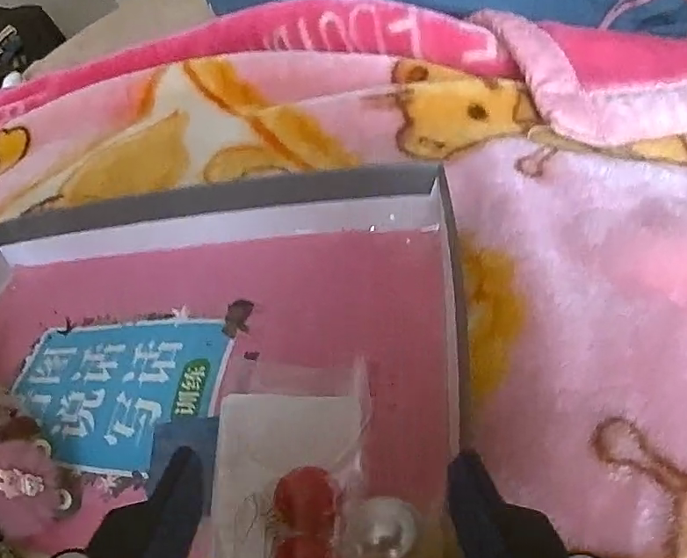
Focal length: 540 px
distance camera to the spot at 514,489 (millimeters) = 168
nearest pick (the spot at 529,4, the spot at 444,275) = spot at 444,275
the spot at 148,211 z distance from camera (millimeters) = 296
